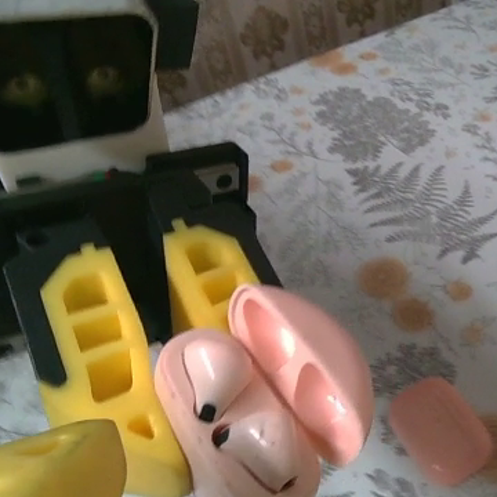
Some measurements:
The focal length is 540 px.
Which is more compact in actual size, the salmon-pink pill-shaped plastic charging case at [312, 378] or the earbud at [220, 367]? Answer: The earbud
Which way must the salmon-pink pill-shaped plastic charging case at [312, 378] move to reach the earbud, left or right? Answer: Left
